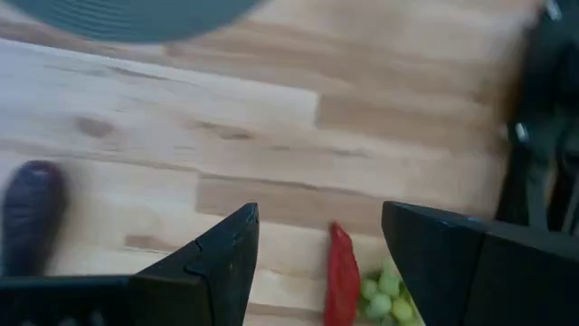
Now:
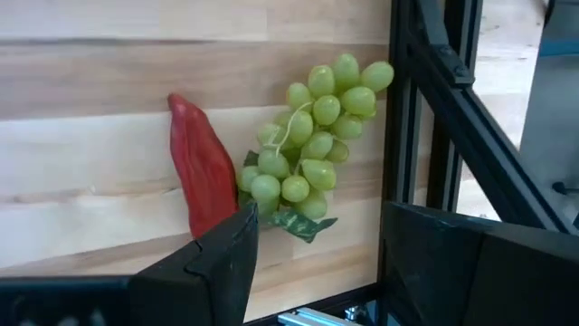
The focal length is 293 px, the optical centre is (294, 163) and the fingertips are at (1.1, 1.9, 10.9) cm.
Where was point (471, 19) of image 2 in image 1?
out of view
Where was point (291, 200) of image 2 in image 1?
[398, 317]
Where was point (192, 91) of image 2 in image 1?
[346, 222]
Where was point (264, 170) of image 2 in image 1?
[382, 289]
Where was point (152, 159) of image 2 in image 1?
[309, 257]
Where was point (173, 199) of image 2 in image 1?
[313, 285]
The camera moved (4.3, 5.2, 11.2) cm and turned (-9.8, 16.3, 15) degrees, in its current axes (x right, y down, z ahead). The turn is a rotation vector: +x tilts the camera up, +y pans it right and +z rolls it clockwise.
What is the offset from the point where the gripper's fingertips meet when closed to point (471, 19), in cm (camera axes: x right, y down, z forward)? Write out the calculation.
Match in image 1: out of view, so can't triangulate
Depth by eye ≈ 24.7 cm
Right of the camera ≈ 15.1 cm
Down from the camera ≈ -12.2 cm
From the fingertips = (right, down, depth) - fingertips = (15.1, -12.2, 24.7) - (1.1, 1.9, 10.9) = (14.0, -14.1, 13.8) cm
Between the fingers? no
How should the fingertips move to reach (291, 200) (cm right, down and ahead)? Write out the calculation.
Match in image 1: (398, 317)
Lens distortion: small
Without the rotation = (398, 317) rotated by (9.8, -16.3, -15) degrees = (333, 233)
Parallax in x = 333 - 291 = 42 px
Pixels from centre = 333 - 294 = 39 px
Depth = (focal length × move right - pixels from centre × move ahead) / parallax = (293 × 4.3 - 39 × 11.2) / 42 = (1259.9 - 436.8) / 42 = 823.1 / 42 = 19.6 cm
Right of the camera = (x - centre x) × depth / focal length = (291 - 294) × 19.6 / 293 = -0.2 cm
Down from the camera = (y - centre y) × depth / focal length = (200 - 163) × 19.6 / 293 = 2.5 cm
From the fingertips = (right, down, depth) - fingertips = (-0.2, 2.5, 19.6) - (1.1, 1.9, 10.9) = (-1.3, 0.6, 8.7) cm
Between the fingers? no
